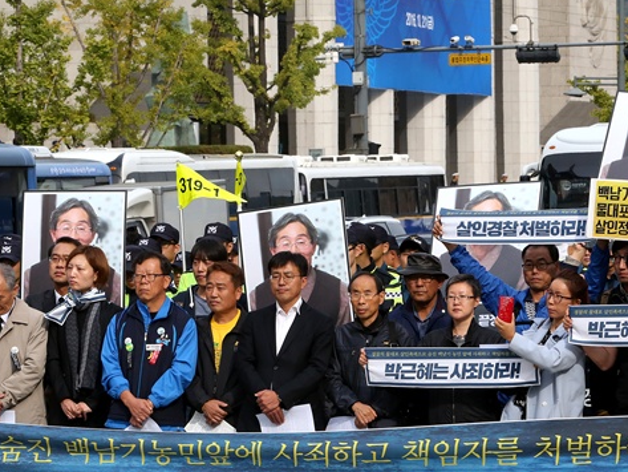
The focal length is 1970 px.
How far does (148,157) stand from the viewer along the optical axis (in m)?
37.4

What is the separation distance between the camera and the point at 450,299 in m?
10.5

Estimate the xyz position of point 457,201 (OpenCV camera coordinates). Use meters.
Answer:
(1.23, -0.30, 16.97)

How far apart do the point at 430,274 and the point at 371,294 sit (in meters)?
0.41

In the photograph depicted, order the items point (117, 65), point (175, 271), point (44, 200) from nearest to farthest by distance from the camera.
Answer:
point (44, 200), point (175, 271), point (117, 65)

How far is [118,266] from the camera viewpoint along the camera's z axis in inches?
514

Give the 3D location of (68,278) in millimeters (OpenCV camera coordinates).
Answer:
(-1488, 257, 11932)

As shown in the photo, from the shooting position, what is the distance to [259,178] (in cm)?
3900

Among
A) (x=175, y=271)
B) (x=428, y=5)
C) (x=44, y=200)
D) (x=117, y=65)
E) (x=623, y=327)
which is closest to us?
(x=623, y=327)

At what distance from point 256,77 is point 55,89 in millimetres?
9357

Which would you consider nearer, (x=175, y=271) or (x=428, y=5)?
(x=175, y=271)

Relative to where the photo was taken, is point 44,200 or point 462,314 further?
point 44,200

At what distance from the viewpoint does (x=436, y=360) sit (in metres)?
10.4

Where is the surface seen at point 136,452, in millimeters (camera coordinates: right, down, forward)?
(-962, 1169, 10684)

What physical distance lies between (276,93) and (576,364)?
41175 millimetres

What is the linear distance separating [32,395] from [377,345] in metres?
2.04

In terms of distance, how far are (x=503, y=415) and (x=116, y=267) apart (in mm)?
3487

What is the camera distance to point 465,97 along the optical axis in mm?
73147

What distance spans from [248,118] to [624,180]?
4551 centimetres

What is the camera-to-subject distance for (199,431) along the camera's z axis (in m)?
10.7

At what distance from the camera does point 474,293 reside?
10.5 m

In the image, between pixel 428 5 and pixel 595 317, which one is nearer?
pixel 595 317

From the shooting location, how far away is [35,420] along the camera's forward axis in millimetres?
11306
